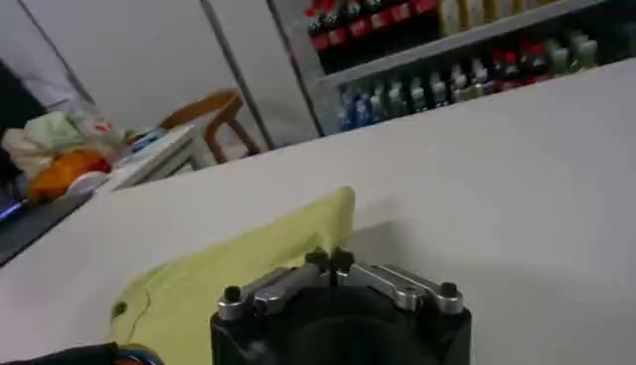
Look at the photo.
the spot at pixel (x=584, y=50) camera range - 98.4cm
range to the spot at pixel (x=286, y=71) - 185.1cm
est. distance the spot at pixel (x=286, y=71) to the spot at pixel (x=194, y=46) - 59.0cm
est. distance the spot at pixel (x=584, y=50) to the spot at pixel (x=504, y=99) - 84.2cm
the spot at pixel (x=217, y=62) z distance from camera - 194.7cm
